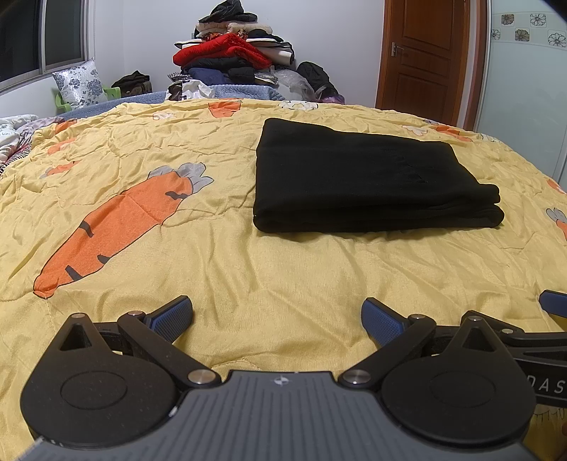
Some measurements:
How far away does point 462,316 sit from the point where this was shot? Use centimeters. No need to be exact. 13 centimeters
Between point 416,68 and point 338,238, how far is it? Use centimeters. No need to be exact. 253 centimeters
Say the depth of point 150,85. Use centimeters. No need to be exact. 215 centimeters
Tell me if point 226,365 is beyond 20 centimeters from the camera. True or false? false
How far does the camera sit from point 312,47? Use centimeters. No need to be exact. 188 centimeters
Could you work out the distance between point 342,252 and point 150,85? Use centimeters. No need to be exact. 287 centimeters
